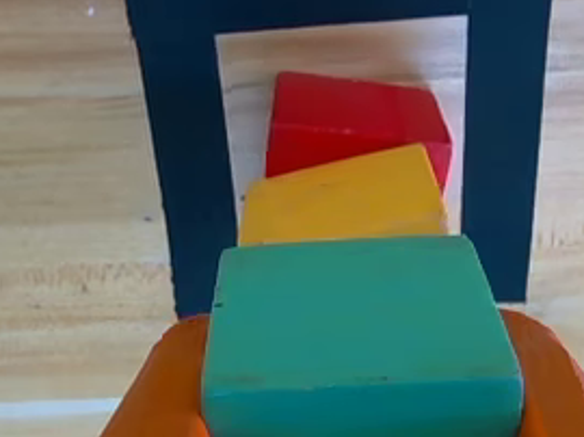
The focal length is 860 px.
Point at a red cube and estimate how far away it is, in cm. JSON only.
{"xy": [327, 117], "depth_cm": 19.0}
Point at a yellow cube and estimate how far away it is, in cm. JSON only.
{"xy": [375, 193], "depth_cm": 16.0}
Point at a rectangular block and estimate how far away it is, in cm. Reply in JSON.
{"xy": [360, 364], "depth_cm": 11.1}
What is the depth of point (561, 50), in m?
0.211
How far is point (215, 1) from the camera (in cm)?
20.7
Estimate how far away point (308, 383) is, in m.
0.108
